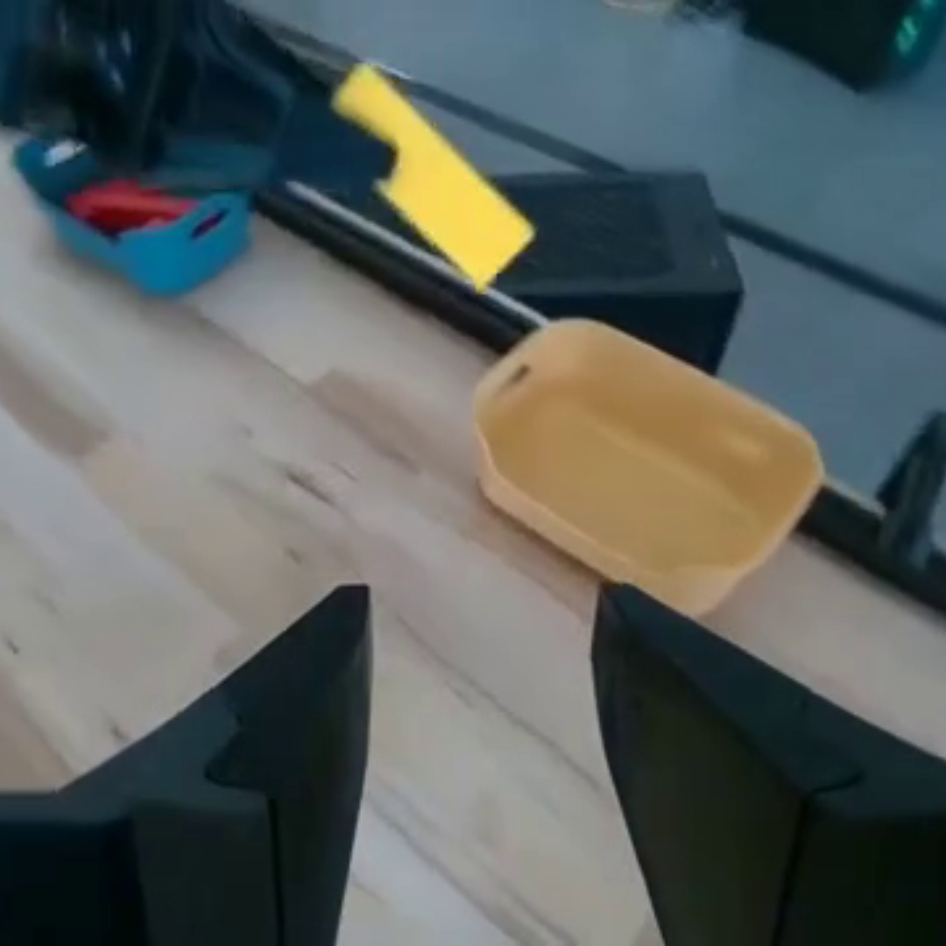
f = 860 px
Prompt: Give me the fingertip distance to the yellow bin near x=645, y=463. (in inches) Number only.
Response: 14.6

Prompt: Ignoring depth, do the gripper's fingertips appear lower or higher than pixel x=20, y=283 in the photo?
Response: lower

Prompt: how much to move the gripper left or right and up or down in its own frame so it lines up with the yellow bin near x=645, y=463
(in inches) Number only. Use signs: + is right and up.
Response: [4.8, -3.9]

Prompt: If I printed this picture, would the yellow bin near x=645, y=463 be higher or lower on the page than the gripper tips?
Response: higher

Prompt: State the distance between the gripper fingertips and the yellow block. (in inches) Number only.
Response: 8.3

